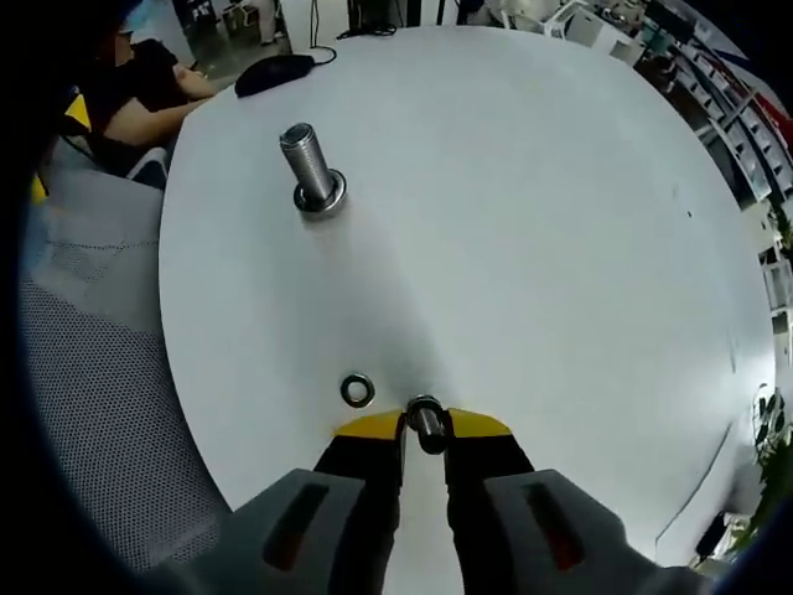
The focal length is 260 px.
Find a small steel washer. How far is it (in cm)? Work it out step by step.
Location: (356, 378)
Edges: (345, 378), (369, 402)
Apparent span = sqrt((369 - 345)^2 + (402 - 378)^2) = 34 px
Actual span ≈ 1.9 cm
Distance = focal length * actual span / apparent span = 260 * 1.9 / 34 = 14.5 cm
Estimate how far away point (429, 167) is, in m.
0.180
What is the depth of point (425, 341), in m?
0.149
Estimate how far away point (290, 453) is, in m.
0.129
